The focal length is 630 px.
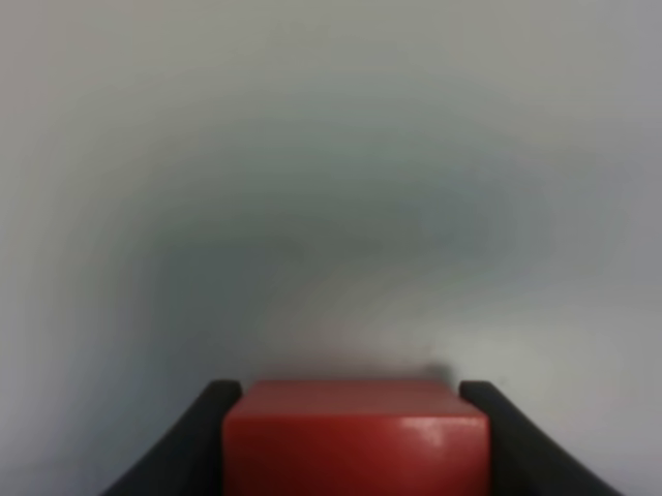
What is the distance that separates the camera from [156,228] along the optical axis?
0.459 feet

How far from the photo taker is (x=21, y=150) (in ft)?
0.46

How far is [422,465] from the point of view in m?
0.10

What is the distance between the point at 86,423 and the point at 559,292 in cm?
10.5

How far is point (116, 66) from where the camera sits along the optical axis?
140 mm

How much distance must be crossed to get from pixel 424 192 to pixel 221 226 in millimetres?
45

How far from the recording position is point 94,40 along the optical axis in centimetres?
13.8

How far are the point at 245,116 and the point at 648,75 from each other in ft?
0.28

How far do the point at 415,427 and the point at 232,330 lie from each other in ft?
0.17

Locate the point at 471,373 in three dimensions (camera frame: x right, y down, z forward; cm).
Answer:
(3.0, 2.7, 13.4)

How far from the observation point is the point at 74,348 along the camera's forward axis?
13.8cm

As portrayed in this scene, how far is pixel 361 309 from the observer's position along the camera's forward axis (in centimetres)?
13.5

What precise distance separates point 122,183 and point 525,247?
0.292 ft

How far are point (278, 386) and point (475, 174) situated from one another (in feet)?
0.20

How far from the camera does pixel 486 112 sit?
13.8 cm

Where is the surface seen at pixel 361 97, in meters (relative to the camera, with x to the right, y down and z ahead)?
(0.007, -0.032, 0.139)

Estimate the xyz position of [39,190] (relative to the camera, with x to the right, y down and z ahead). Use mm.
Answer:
(-64, -12, 141)

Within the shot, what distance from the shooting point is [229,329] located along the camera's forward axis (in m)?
0.14
